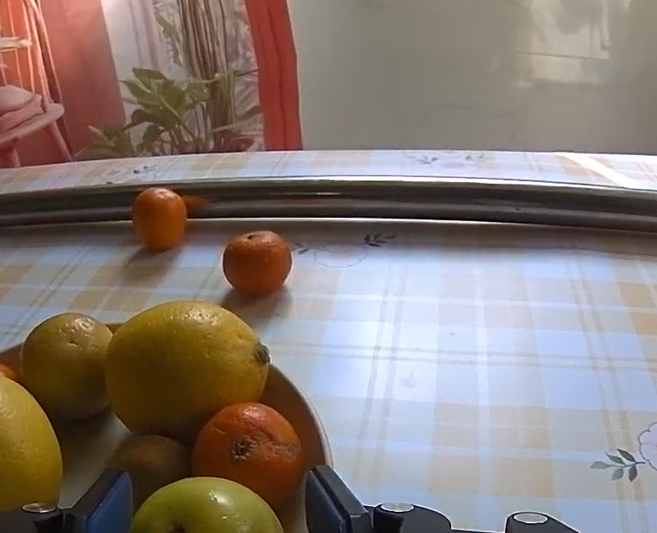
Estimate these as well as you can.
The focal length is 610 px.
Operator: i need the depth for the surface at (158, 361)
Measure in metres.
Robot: 0.212
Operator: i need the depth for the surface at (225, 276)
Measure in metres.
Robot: 0.335
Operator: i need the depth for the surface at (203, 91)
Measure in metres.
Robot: 1.143
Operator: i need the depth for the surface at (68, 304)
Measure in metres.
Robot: 0.344
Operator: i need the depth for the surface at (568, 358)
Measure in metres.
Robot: 0.272
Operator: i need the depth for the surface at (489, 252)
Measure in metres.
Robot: 0.360
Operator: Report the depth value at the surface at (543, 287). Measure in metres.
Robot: 0.325
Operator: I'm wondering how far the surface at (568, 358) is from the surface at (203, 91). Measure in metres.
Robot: 1.015
